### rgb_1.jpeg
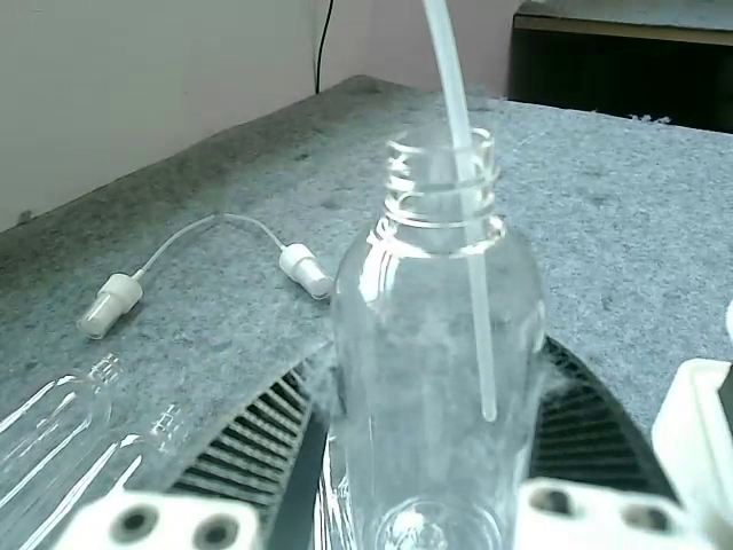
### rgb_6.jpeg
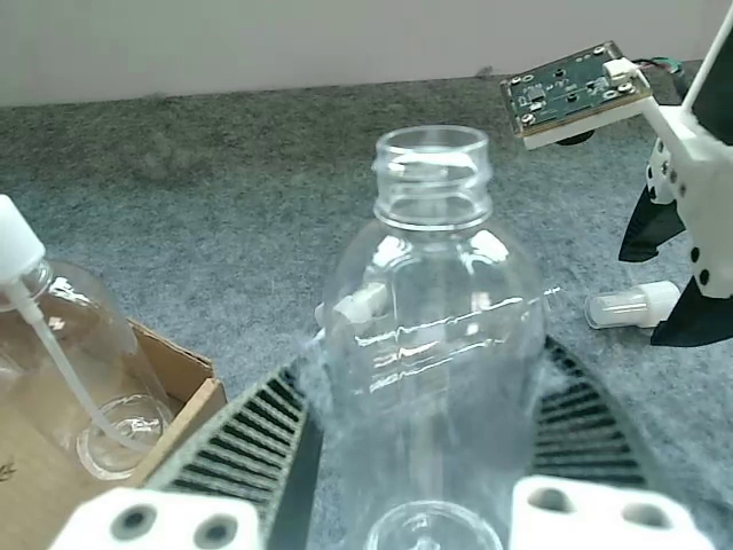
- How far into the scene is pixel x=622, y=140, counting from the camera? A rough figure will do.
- The z-distance from the camera to pixel x=622, y=140 is 379 mm.
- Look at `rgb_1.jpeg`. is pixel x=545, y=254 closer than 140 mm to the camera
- No.
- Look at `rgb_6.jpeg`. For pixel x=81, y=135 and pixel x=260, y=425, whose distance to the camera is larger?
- Given pixel x=81, y=135 and pixel x=260, y=425, the farther one from the lens is pixel x=81, y=135.
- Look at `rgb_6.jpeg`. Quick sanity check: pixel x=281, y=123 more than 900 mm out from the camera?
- No.
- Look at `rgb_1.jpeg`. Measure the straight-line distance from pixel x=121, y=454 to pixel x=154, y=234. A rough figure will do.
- Pixel x=154, y=234 lies at a distance from pixel x=121, y=454 of about 211 mm.
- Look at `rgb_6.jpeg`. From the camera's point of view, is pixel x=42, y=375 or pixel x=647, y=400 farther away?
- When pixel x=647, y=400 and pixel x=42, y=375 are compared by camera distance, the farther is pixel x=647, y=400.
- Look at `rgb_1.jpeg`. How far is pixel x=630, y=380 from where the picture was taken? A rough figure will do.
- Pixel x=630, y=380 is at a depth of 266 mm.
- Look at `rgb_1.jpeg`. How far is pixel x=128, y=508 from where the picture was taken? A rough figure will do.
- From where the picture was taken, pixel x=128, y=508 is about 78 mm away.
